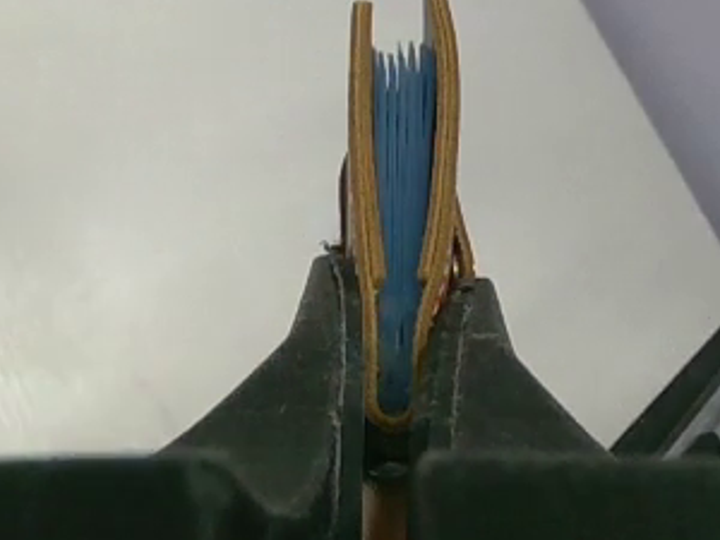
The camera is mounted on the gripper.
<question>Find the difference in distance from the camera, the point at 644,109 versus the point at 390,44.</question>
<answer>19.8 cm.</answer>
<question>If you stretched a string from the point at 618,255 straight to the point at 464,68, how long would it be?</question>
<answer>18.6 cm.</answer>
<question>Tell me whether the point at 618,255 is closer to the camera than the point at 121,394. Answer yes or no.</question>
<answer>No.</answer>
<question>Need the closer of the point at 90,438 and the point at 682,411 to the camera.</question>
<answer>The point at 90,438.</answer>
<question>depth of the point at 464,68</question>
<answer>67.0 cm.</answer>
<question>Straight-line distance, the point at 682,411 to the point at 121,394?</question>
<answer>43.0 cm.</answer>
